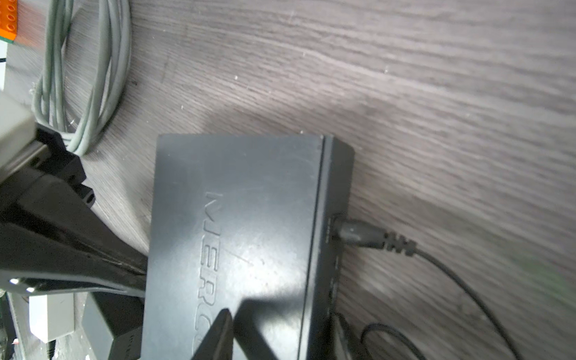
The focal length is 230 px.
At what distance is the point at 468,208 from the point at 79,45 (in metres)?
0.372

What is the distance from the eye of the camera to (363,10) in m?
0.097

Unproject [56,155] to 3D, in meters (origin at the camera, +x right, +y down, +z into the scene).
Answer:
(-0.149, -0.015, 0.149)

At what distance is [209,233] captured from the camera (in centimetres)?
10.0

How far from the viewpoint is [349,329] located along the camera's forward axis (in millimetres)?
79

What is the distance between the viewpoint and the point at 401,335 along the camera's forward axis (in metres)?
0.082

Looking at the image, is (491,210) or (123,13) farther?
(123,13)

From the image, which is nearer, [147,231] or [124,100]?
[147,231]

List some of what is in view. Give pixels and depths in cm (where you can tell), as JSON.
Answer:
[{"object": "plug", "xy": [359, 232]}, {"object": "table", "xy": [472, 90], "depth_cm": 7.7}]

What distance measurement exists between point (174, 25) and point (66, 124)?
0.216m

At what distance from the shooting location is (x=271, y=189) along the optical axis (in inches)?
3.29

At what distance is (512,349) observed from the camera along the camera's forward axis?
67 millimetres

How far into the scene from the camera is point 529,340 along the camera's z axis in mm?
66

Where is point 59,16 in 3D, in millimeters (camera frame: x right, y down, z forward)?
(-267, -179, 280)

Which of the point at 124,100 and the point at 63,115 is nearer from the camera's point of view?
the point at 124,100

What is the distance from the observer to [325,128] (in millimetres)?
103

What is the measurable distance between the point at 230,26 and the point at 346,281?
14.2 cm

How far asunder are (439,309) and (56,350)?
16.90 inches
